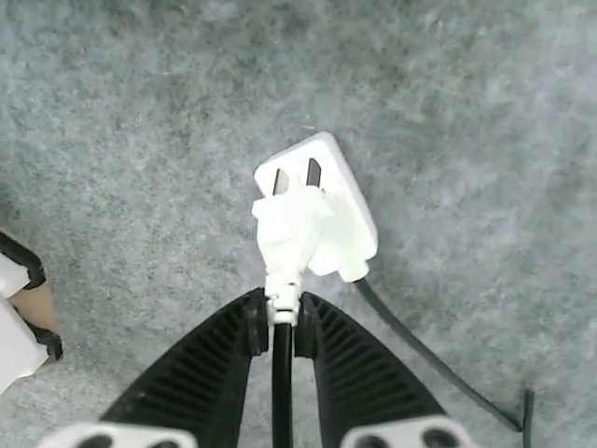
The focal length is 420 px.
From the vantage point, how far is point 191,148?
0.172 meters

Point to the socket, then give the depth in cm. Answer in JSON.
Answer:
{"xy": [337, 196], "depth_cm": 15.1}

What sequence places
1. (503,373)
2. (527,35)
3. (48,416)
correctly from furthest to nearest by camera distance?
(48,416), (503,373), (527,35)

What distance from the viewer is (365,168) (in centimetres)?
16.6

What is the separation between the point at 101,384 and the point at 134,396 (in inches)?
8.26

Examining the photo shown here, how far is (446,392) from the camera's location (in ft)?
0.727

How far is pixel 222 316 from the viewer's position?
10.7 centimetres

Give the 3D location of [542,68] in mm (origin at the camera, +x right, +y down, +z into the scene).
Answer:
(79, -52, 141)

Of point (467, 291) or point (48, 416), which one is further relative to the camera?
point (48, 416)

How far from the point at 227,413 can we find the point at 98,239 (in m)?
0.145

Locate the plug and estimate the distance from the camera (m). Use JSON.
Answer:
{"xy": [292, 230], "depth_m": 0.119}

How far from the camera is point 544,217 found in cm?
16.7

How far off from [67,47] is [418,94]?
13.1 cm

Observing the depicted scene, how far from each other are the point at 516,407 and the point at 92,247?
229 mm

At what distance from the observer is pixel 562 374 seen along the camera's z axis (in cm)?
20.6

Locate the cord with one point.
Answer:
(280, 350)

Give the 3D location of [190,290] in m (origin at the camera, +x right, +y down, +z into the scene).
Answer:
(-0.058, 0.033, 0.210)

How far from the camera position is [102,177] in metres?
0.184

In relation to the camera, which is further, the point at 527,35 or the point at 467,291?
the point at 467,291

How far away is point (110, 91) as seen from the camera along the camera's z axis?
0.164m
